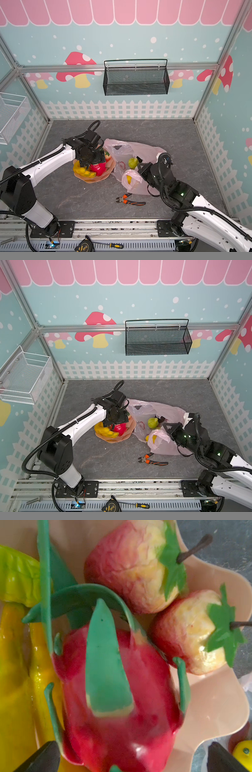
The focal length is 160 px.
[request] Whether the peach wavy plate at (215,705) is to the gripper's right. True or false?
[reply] true
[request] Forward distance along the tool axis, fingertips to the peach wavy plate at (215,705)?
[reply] 5.6cm
